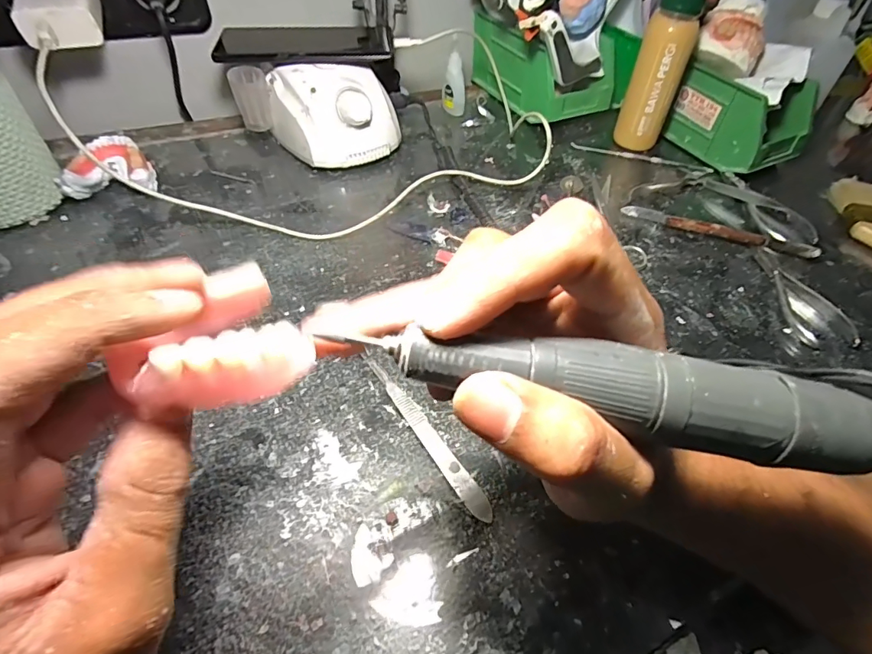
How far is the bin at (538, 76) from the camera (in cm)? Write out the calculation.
Edge pixels: (472, 62), (631, 76)
True span ≈ 20.1 cm
Span in the image = √((631 - 472)² + (76 - 62)²) = 160 px
Focal length ≈ 460 px
Distance from the camera = focal length · true span / span in the image = 460 · 20.1 / 160 = 57.8 cm
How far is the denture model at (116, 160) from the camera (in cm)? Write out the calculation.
Edge pixels: (57, 183), (156, 170)
True span ≈ 8.7 cm
Span in the image = √((156 - 57)² + (183 - 170)²) = 100 px
Distance from the camera = focal length · true span / span in the image = 460 · 8.7 / 100 = 40.0 cm
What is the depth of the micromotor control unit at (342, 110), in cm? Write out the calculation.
Edge pixels: (271, 117), (397, 117)
True span ≈ 12.2 cm
Span in the image = 397 - 271 = 126 px
Distance from the camera = focal length · true span / span in the image = 460 · 12.2 / 126 = 44.5 cm
